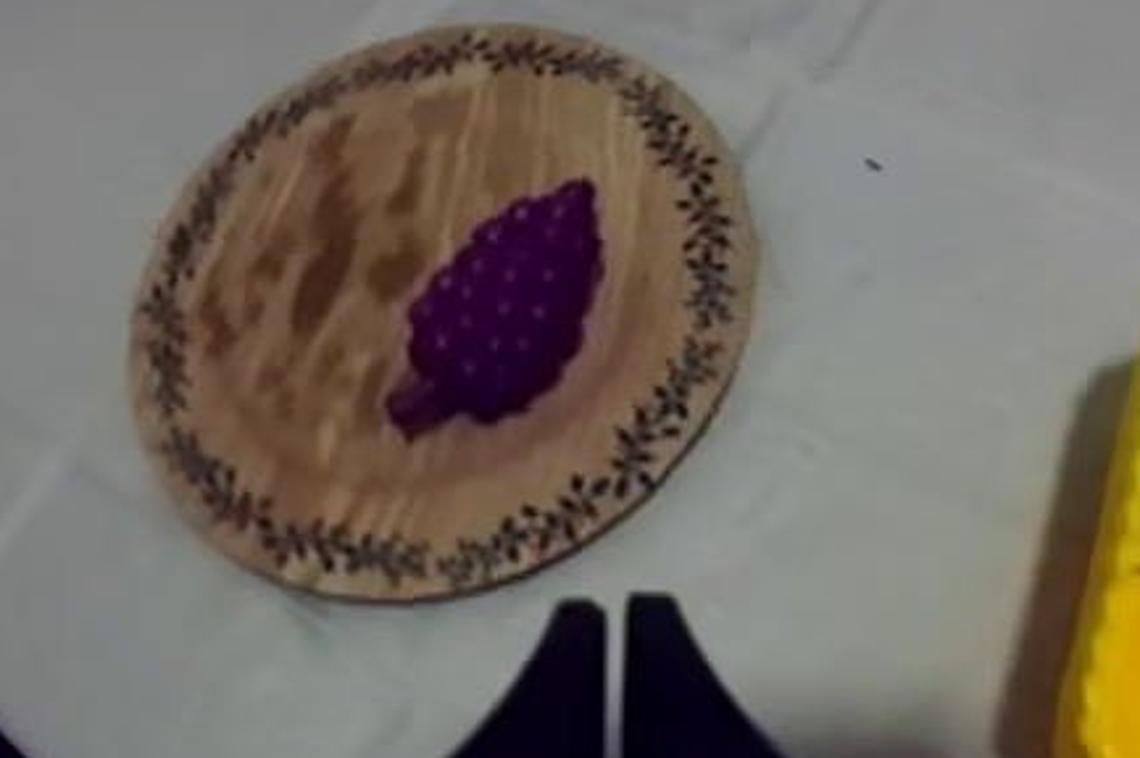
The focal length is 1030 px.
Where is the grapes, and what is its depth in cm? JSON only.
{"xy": [506, 301], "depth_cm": 40.4}
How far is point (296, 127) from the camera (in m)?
0.509
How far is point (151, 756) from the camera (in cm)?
38.3
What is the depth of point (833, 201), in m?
0.466
